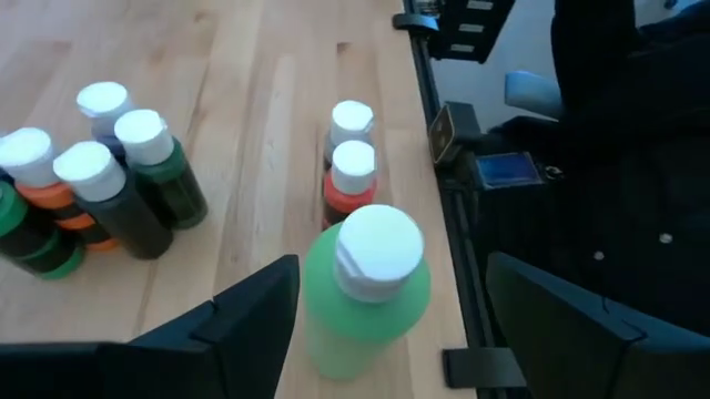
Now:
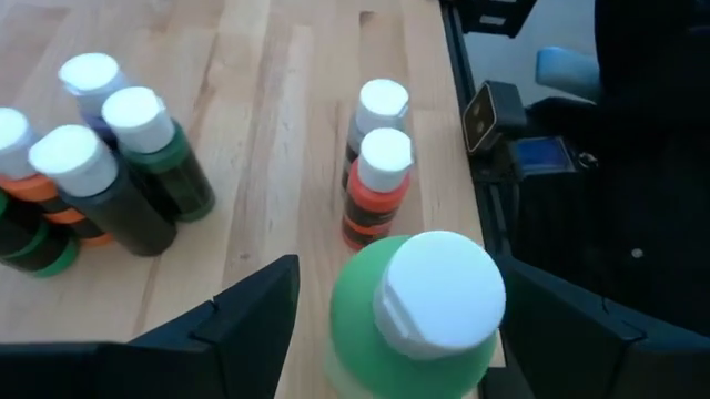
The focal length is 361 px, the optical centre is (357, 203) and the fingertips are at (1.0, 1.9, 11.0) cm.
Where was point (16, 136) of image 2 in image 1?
[42, 151]
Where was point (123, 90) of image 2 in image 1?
[131, 112]
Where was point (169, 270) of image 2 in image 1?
[166, 273]
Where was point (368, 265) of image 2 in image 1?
[329, 241]
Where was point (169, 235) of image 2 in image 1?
[166, 241]
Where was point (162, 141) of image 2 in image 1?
[164, 155]
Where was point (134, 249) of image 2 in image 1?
[135, 254]
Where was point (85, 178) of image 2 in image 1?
[100, 185]
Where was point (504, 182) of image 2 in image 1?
[465, 189]
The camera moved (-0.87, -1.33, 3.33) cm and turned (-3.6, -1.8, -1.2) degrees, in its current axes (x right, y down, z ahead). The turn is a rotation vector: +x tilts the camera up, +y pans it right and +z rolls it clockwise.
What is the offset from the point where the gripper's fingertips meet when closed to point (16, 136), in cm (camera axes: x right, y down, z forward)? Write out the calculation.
Match in image 1: (42, 151)
Lens distortion: small
Corrected for the turn = (42, 151) rotated by (3.6, 1.8, 1.2) degrees = (59, 123)
Shift in x = 59 - 16 = 43 px
Pixels from centre = 59 - 357 = -298 px
Depth = (focal length · move right - pixels from centre · move ahead) / shift = (361 · (-0.87) - (-298) · 3.33) / 43 = (-314.07 - (-992.34)) / 43 = 678.27 / 43 = 15.8 cm
Right of the camera ≈ -15.2 cm
Down from the camera ≈ -2.9 cm
Offset = (right, down, depth) - fingertips = (-15.2, -2.9, 15.8) - (1.0, 1.9, 11.0) = (-16.2, -4.8, 4.8) cm
Is that point where the fingertips would close? no
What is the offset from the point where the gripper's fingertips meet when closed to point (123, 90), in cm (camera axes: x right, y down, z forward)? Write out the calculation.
Match in image 1: (131, 112)
Lens distortion: small
Corrected for the turn = (131, 112) rotated by (3.6, 1.8, 1.2) degrees = (145, 85)
Shift in x = 145 - 123 = 22 px
Pixels from centre = 145 - 357 = -212 px
Depth = (focal length · move right - pixels from centre · move ahead) / shift = (361 · (-0.87) - (-212) · 3.33) / 22 = (-314.07 - (-705.96)) / 22 = 391.89 / 22 = 17.8 cm
Right of the camera ≈ -11.7 cm
Down from the camera ≈ -5.6 cm
Offset = (right, down, depth) - fingertips = (-11.7, -5.6, 17.8) - (1.0, 1.9, 11.0) = (-12.7, -7.5, 6.8) cm
Is that point where the fingertips would close? no
